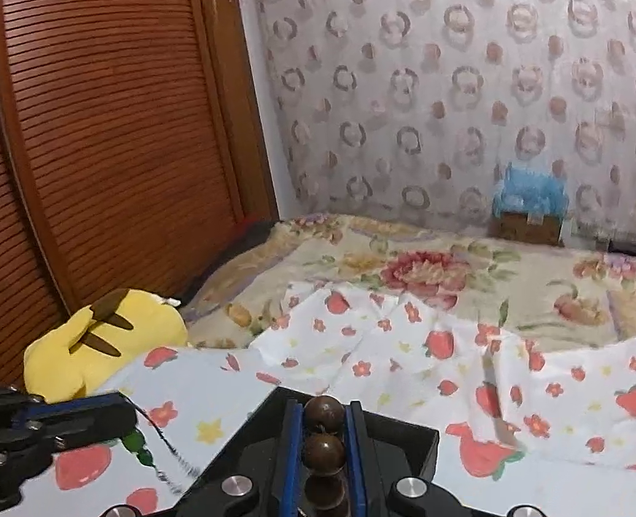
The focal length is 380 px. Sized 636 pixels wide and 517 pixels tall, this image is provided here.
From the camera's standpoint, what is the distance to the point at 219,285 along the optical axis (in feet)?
3.524

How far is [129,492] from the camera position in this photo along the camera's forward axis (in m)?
0.253

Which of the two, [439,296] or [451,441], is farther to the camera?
[439,296]

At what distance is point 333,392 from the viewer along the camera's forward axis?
2.003 feet

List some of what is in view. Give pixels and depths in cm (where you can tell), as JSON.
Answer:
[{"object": "slatted wardrobe", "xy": [19, 122]}, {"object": "box", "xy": [406, 435], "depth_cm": 22.0}, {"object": "brown wooden bead bracelet", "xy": [324, 414]}, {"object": "green beads", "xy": [135, 444], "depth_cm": 15.0}]

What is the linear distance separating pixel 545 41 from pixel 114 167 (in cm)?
185.3

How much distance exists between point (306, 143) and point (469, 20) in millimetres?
1188

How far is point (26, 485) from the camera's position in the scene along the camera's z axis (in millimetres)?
257

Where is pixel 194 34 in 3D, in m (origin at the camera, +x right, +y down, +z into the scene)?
(-0.411, -0.779, 1.074)

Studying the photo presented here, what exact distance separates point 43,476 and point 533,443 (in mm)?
668

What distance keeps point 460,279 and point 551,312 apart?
0.941 ft

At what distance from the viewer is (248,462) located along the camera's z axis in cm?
8.4

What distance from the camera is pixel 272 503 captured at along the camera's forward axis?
0.221 ft

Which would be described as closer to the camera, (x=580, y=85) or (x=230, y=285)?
(x=230, y=285)

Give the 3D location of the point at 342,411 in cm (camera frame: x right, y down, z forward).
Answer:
(0.8, 4.7, 11.1)

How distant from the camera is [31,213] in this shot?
690 millimetres

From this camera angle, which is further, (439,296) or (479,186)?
(479,186)

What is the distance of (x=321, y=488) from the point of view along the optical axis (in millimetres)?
101
